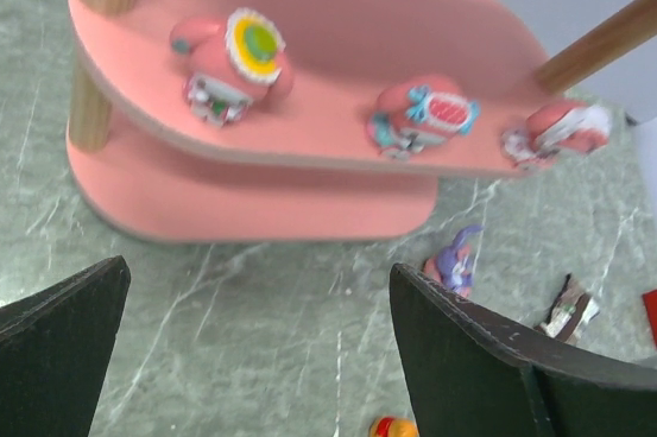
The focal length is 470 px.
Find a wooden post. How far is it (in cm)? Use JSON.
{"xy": [631, 26], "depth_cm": 33.1}
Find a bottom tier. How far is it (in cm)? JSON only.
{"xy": [159, 192], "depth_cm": 39.9}
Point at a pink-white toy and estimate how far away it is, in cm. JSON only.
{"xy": [241, 68], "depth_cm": 20.0}
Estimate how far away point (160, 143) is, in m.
0.414
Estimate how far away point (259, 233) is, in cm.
42.6
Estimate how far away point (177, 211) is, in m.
0.400
